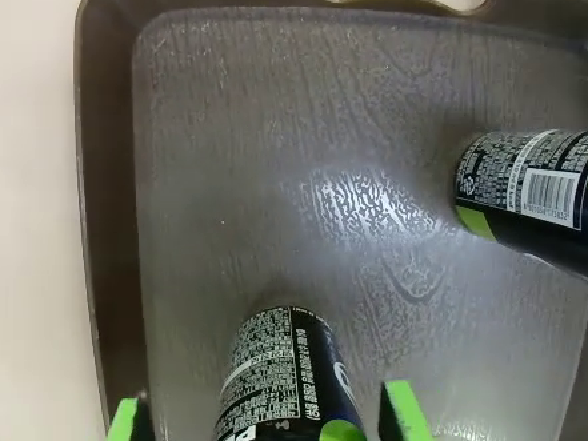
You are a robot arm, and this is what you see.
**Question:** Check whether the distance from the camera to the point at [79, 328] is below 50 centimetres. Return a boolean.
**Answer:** True

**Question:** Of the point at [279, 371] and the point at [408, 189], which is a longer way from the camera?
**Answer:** The point at [408, 189].

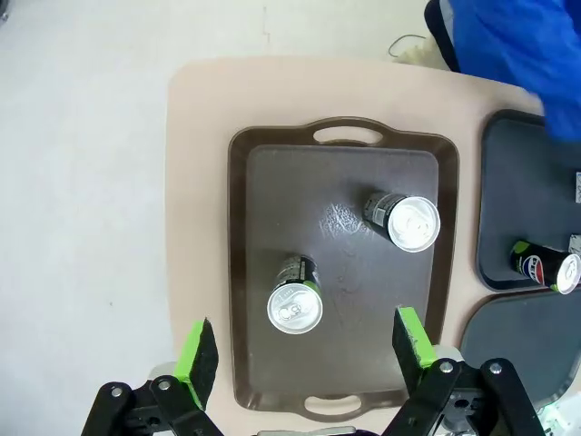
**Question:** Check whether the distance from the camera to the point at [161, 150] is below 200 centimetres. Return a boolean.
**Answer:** True

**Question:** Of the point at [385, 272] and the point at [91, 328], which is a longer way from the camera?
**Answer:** The point at [91, 328].

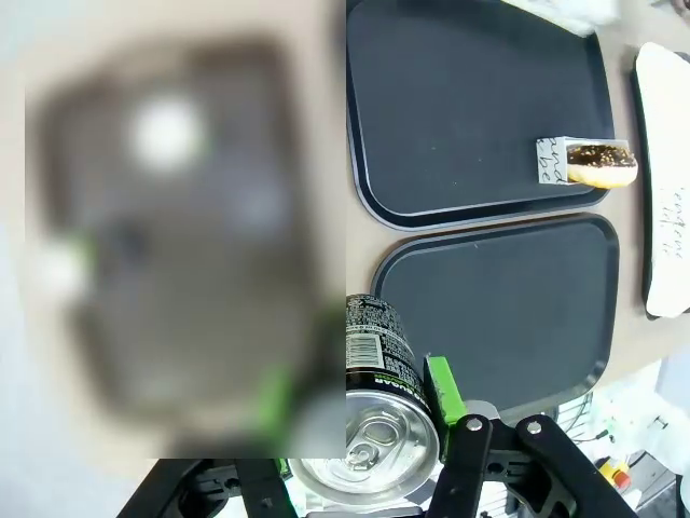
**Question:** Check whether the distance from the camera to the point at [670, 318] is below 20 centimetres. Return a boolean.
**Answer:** False

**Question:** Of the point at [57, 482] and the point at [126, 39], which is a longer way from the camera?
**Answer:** The point at [57, 482].

